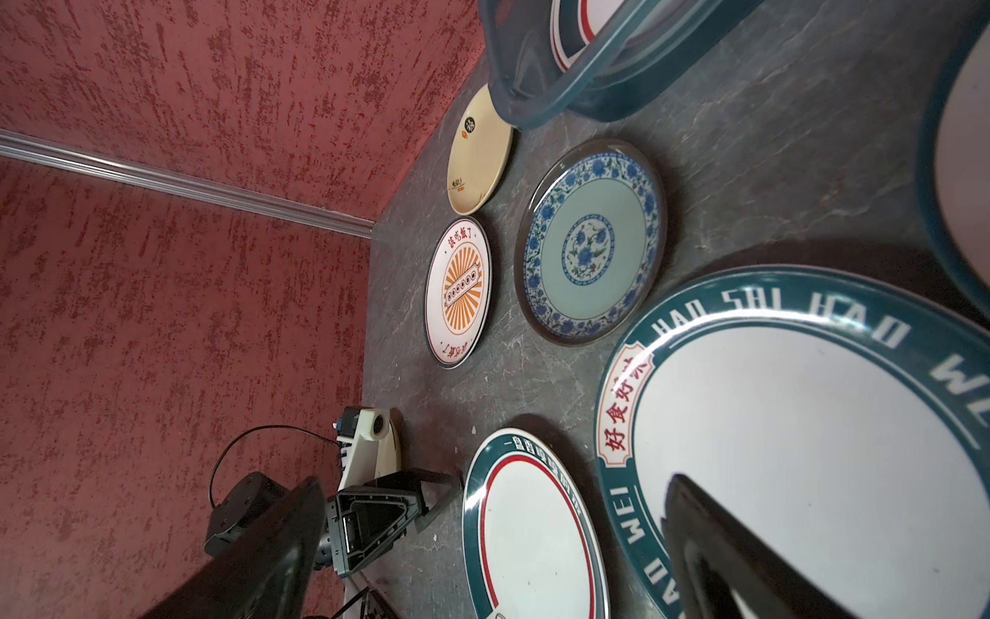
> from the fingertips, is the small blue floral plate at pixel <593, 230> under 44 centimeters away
Yep.
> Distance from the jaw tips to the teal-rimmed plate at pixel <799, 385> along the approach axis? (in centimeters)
6.2 centimeters.
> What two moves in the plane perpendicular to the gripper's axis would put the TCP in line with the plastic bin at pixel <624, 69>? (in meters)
Right by 0.095 meters; up by 0.113 meters.
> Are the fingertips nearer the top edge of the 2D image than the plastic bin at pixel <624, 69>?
Nope.
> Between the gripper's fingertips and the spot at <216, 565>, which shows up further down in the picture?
The spot at <216, 565>.
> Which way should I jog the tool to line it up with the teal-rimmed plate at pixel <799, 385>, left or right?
Right.
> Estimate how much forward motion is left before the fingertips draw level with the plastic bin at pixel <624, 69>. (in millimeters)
212 millimeters.
